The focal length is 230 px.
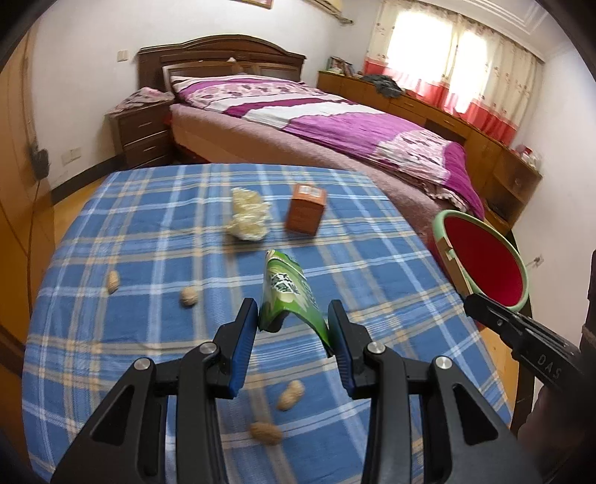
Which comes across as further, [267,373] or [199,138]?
[199,138]

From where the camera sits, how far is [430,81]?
2125 millimetres

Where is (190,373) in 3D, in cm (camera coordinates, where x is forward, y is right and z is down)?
(6.0, -3.3, 4.1)

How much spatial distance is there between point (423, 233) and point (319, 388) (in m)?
0.708

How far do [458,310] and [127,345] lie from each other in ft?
1.270

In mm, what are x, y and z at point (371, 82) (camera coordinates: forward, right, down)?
(2411, 1048, -2247)

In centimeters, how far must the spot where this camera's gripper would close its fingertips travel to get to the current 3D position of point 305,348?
8.4

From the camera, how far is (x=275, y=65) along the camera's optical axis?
6.618 ft

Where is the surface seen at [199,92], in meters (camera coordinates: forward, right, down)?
(1.285, -0.694, -1.120)

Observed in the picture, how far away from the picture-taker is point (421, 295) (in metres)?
0.257

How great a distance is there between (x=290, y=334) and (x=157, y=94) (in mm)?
1821

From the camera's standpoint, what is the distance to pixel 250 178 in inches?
15.33

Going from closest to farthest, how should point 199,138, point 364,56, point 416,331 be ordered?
point 416,331, point 199,138, point 364,56

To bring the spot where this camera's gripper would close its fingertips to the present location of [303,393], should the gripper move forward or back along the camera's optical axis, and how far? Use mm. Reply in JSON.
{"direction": "forward", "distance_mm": 29}

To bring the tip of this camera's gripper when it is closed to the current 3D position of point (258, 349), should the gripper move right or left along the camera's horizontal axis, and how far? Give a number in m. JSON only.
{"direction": "left", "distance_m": 0.032}

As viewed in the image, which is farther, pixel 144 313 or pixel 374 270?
pixel 374 270

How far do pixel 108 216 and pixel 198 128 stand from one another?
1.162 metres

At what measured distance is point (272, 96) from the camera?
4.982ft

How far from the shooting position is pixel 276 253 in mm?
135

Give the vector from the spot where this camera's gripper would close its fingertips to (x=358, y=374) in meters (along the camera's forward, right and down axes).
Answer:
(-0.064, 0.021, 0.008)

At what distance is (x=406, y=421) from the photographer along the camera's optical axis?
0.041 m

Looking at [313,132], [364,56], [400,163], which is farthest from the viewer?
[364,56]

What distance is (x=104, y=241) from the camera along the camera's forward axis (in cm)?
22.9

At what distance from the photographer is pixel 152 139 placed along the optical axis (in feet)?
4.183

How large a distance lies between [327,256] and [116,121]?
1.617 meters

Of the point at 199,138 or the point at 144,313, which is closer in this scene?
the point at 144,313

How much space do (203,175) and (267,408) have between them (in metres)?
0.373
